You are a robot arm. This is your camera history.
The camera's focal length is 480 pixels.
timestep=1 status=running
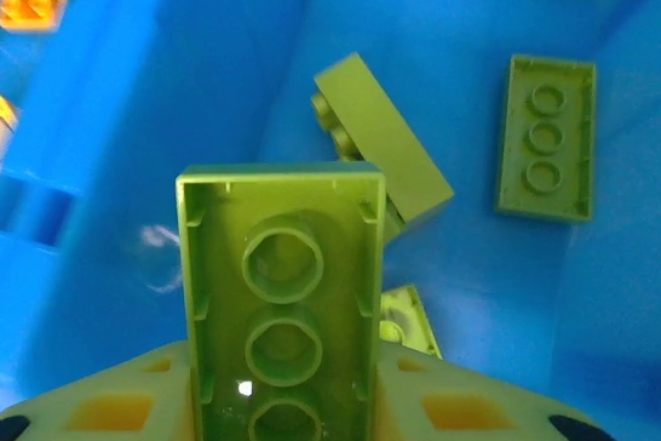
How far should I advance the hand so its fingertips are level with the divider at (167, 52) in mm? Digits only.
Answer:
44
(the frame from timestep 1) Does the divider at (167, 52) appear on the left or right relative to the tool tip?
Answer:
left
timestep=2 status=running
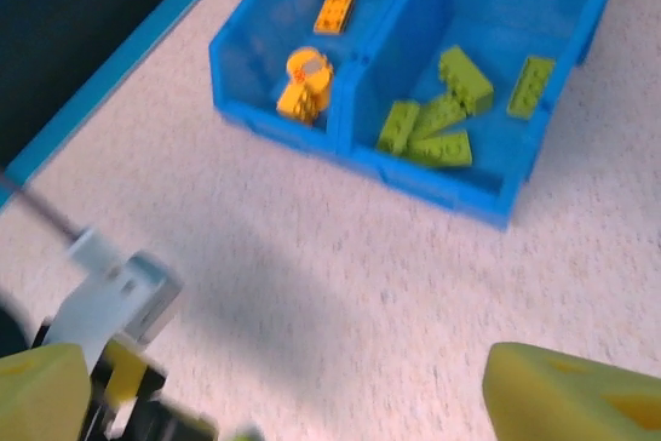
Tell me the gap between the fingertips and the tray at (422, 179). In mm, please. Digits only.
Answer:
326
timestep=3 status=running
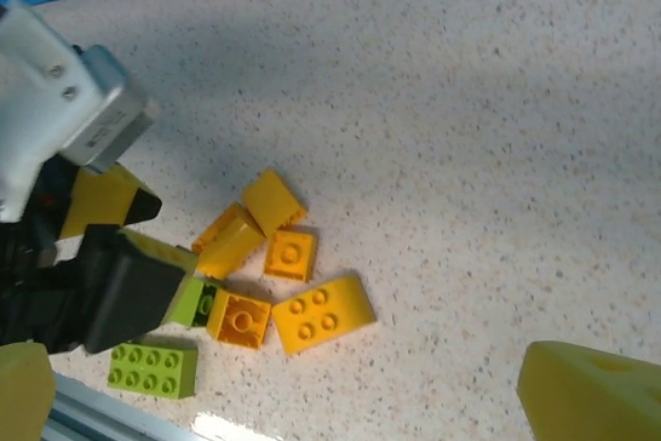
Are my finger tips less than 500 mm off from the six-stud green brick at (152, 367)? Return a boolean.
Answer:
true
